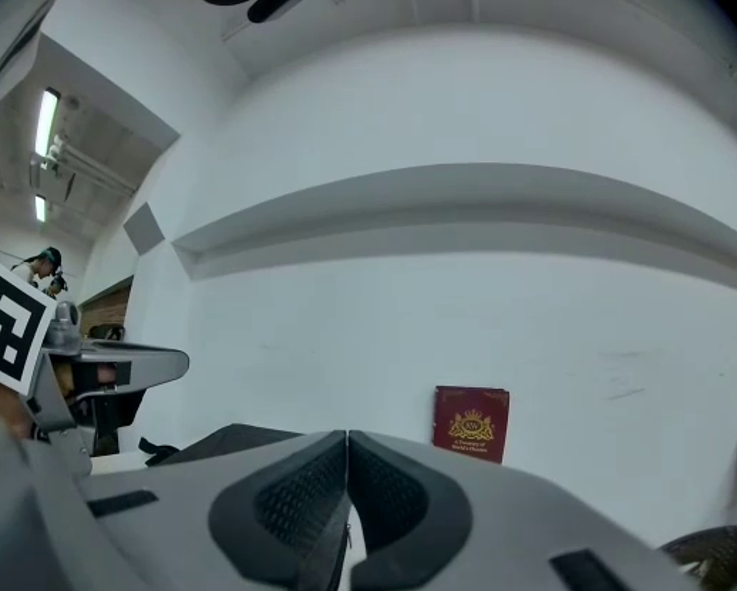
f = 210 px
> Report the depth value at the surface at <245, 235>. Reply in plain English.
Roughly 79.3cm from the viewpoint.
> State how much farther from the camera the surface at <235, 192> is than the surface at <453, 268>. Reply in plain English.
About 12.6cm.
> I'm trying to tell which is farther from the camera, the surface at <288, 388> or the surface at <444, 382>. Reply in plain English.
The surface at <288, 388> is deeper.
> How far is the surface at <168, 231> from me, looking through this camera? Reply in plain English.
76.3cm.
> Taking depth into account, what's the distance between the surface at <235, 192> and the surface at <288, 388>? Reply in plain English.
Just about 72.7cm.
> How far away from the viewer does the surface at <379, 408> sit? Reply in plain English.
Around 50.4cm.
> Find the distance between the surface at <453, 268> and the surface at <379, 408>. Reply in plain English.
Best guess: 41.3cm.
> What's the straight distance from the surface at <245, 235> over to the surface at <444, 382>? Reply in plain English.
Just about 88.2cm.
